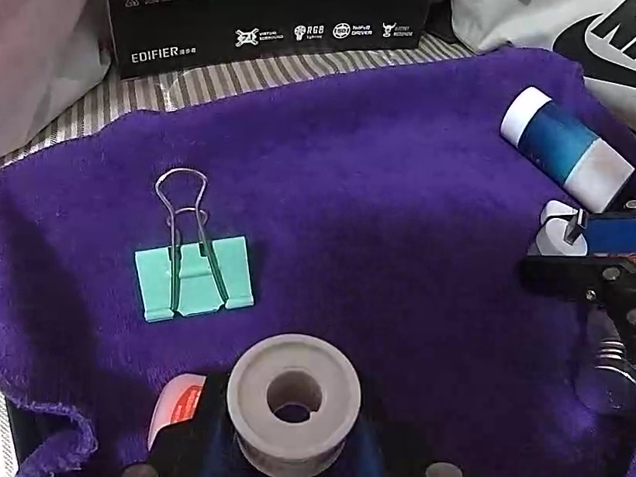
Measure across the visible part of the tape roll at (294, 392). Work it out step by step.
Physical size ~ 2.8 cm
Edges: (230, 374), (347, 434)
Size in pixels = sqrt((347 - 230)**2 + (434 - 374)**2) = 131 px
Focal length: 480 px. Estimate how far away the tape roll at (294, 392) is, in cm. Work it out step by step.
Depth = focal length * physical size / size in pixels = 480 * 2.8 / 131 = 10.3 cm
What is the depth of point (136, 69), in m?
0.264
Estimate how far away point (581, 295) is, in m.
0.165
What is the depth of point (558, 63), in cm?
24.8
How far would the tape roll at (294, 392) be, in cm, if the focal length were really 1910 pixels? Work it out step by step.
Depth = focal length * physical size / size in pixels = 1910 * 2.8 / 131 = 40.8 cm
